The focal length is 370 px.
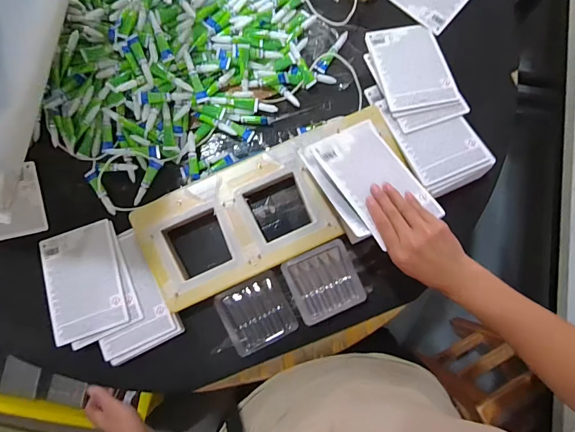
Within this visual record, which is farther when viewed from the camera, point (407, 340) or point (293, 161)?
point (407, 340)

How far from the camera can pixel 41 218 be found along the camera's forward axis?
1.980 feet

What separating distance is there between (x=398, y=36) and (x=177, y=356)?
81.4 centimetres

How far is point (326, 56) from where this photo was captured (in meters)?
0.636

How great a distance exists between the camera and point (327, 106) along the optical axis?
627 millimetres

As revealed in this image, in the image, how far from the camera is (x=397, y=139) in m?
0.580

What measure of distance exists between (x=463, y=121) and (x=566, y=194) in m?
0.224

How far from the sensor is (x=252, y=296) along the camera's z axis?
0.587 meters

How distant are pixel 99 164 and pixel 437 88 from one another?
22.14 inches

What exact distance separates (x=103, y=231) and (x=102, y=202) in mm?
46

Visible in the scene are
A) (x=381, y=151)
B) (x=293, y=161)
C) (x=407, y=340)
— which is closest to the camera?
(x=381, y=151)

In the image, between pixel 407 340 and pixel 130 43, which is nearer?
pixel 130 43

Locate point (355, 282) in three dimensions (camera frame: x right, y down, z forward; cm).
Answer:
(10.5, 10.2, 56.5)

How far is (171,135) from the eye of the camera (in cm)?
59.1

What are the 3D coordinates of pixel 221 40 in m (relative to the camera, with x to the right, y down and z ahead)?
(-0.107, -0.285, 0.606)

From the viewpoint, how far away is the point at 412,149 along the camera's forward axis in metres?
0.573

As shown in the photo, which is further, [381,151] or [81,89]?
[81,89]

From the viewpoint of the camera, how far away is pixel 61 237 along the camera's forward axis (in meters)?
0.599

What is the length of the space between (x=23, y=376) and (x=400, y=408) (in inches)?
32.38

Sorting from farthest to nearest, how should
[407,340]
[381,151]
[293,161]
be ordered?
[407,340]
[293,161]
[381,151]

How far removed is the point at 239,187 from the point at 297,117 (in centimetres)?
16.2

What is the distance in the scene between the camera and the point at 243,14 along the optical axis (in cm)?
61.0

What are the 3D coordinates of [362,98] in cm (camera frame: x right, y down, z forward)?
(13.0, -20.2, 63.0)
